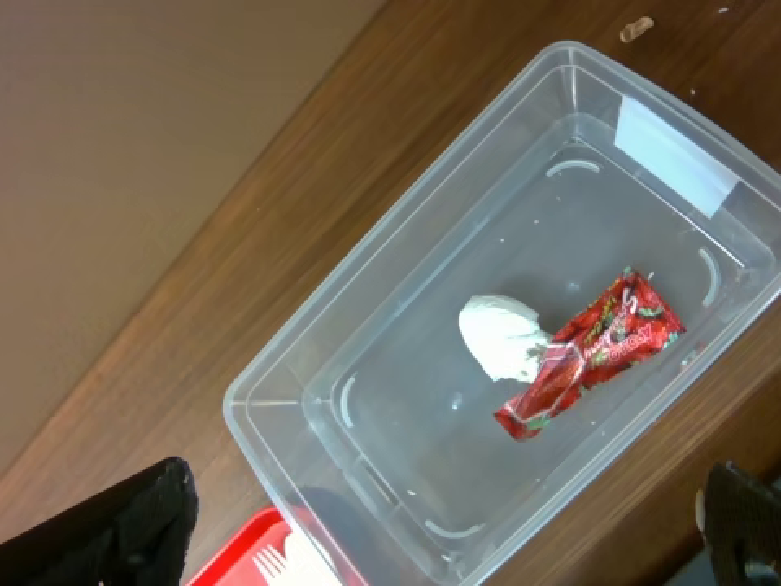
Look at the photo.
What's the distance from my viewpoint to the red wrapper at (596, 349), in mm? 358 mm
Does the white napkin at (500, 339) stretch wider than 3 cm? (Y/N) Y
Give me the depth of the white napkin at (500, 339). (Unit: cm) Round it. 35 cm
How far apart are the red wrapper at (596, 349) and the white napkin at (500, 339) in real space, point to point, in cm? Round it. 7 cm
